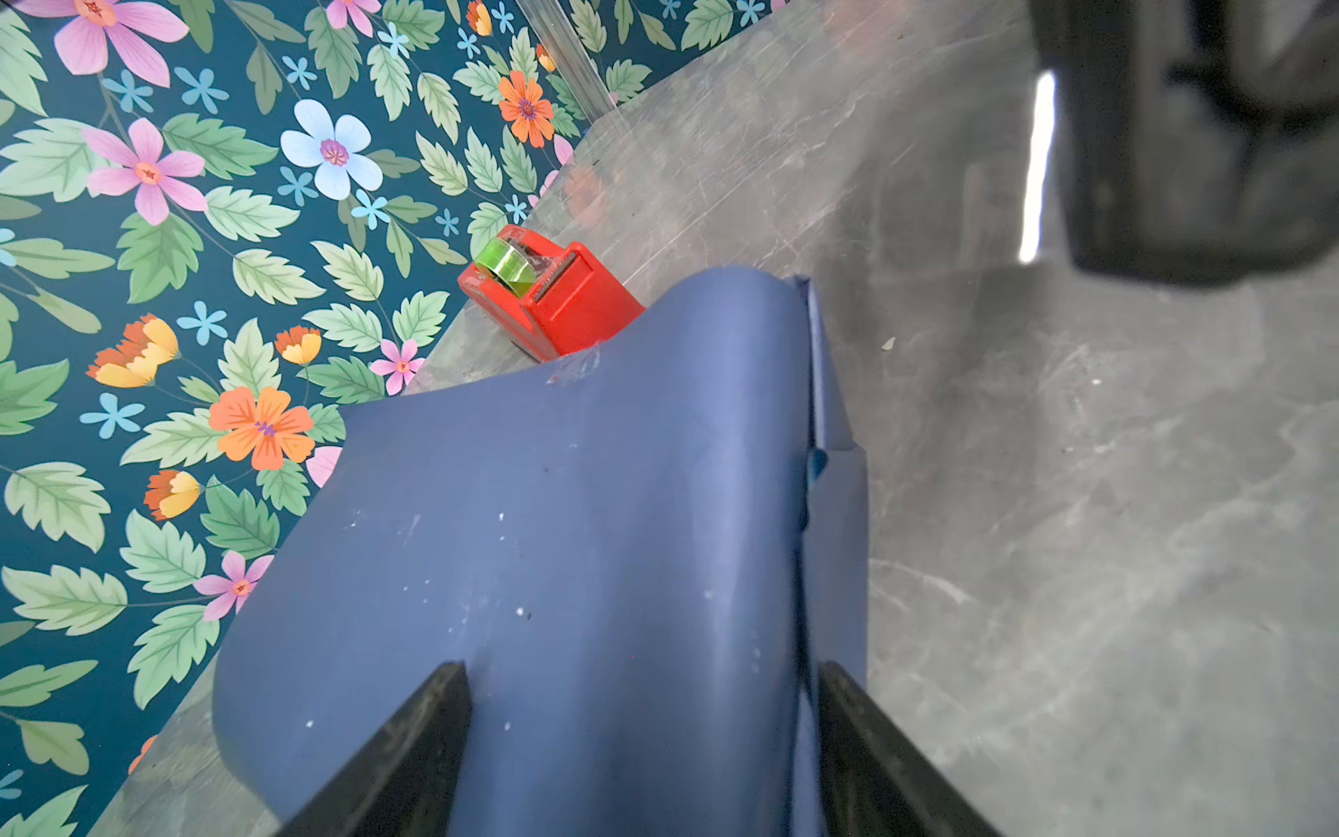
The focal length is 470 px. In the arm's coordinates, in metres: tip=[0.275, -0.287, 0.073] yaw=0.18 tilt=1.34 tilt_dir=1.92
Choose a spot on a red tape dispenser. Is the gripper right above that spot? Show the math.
Red tape dispenser: at (551, 294)
Going straight down, the gripper lands at: (639, 692)
Gap right in the image ≈ -0.048 m
Gap up in the image ≈ 0.186 m
Image right, in the arm's axes = (cos(yaw), sin(yaw)) = (cos(0.18), sin(0.18)) = (0.984, 0.179)
Image up, in the arm's axes = (-sin(yaw), cos(yaw)) = (-0.179, 0.984)
Move = gap right × image right + gap up × image up = -0.048 × (0.984, 0.179) + 0.186 × (-0.179, 0.984) = (-0.081, 0.174) m
Target = tip + move = (0.275, -0.287) + (-0.081, 0.174) = (0.194, -0.113) m
Distance to move = √((-0.081)² + 0.174²) = 0.192 m
Lined up (within 0.02 m)? 0.192 ≥ 0.02, so no
